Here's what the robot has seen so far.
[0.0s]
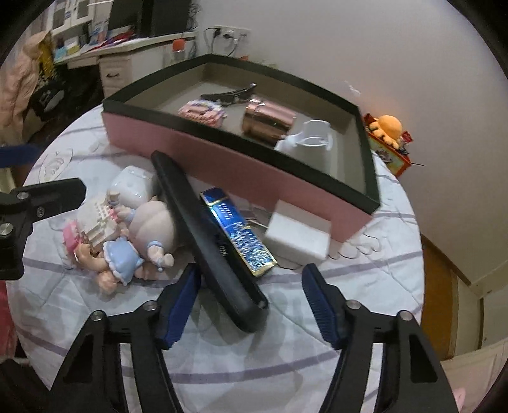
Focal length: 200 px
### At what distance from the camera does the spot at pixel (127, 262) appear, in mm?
Approximately 103 mm.

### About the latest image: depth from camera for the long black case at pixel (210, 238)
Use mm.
111 mm or so.

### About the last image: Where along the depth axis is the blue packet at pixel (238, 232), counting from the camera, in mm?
141 mm or so.

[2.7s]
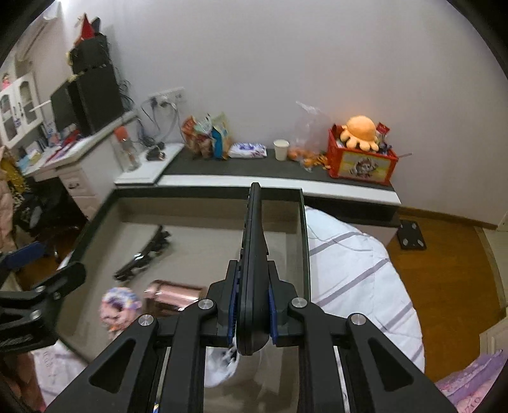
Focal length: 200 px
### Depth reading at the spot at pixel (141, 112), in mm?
Its depth is about 952 mm.

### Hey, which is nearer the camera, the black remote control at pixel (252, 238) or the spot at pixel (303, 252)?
The black remote control at pixel (252, 238) is the nearer one.

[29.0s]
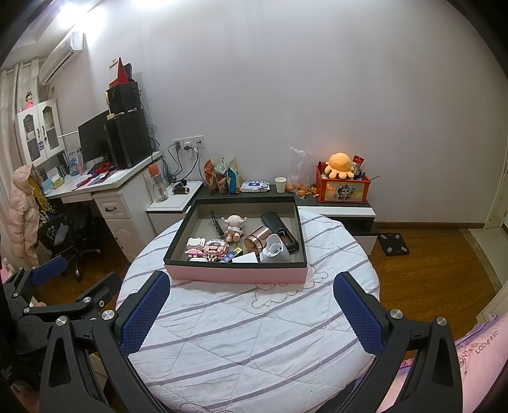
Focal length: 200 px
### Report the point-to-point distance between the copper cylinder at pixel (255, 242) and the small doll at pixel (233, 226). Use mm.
It's about 94 mm.

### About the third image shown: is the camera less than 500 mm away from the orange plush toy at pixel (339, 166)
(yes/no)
No

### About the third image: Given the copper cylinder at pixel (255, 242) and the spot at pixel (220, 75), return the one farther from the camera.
The spot at pixel (220, 75).

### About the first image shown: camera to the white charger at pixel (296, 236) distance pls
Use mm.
Somewhere near 141 mm.

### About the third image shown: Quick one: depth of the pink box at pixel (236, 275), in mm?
Approximately 359 mm.

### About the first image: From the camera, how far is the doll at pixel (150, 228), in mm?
108 mm.

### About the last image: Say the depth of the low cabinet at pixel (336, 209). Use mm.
Somewhere near 1081 mm.

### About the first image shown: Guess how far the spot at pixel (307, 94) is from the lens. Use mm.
The depth is 269 mm.

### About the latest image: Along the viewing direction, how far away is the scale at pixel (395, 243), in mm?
1279 mm.

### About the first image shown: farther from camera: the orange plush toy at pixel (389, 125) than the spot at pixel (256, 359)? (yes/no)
Yes

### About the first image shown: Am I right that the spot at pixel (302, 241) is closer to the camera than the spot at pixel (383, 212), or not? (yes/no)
Yes

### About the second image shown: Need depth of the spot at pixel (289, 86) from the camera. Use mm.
Its depth is about 764 mm.

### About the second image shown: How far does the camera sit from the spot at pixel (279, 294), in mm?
It's 86 mm away.

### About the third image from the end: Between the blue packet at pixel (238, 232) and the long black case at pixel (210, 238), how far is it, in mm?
Around 33 mm, point to point.

